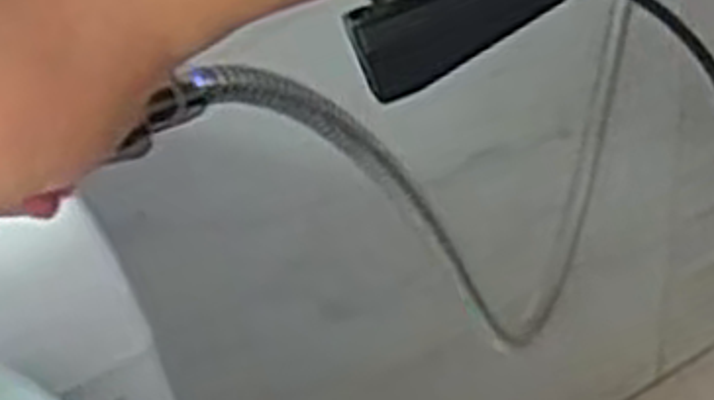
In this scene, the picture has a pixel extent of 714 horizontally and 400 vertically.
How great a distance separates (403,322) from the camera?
1.10 meters

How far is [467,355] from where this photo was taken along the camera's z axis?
1166mm

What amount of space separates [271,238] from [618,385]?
20.23 inches

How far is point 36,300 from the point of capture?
65.5 cm

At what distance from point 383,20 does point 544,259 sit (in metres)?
0.68

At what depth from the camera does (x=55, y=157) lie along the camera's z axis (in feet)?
1.43

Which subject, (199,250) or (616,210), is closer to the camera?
(199,250)

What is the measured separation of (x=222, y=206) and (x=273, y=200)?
0.04 meters

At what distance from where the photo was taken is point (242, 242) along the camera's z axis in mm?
951

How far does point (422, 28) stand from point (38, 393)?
0.29 meters

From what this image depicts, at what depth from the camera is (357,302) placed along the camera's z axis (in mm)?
1056

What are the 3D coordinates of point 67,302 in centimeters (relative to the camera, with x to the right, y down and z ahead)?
(-12.7, 4.6, 66.4)

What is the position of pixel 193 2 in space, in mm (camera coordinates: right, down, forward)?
(-46, -56, 426)

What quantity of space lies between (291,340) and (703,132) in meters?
0.39

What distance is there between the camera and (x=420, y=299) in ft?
3.58

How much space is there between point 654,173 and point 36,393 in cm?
66.2

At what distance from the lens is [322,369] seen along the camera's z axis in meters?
1.07

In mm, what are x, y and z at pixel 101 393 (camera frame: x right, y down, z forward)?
(-118, 90, 696)

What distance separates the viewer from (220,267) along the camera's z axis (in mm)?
951

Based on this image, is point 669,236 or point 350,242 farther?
point 669,236
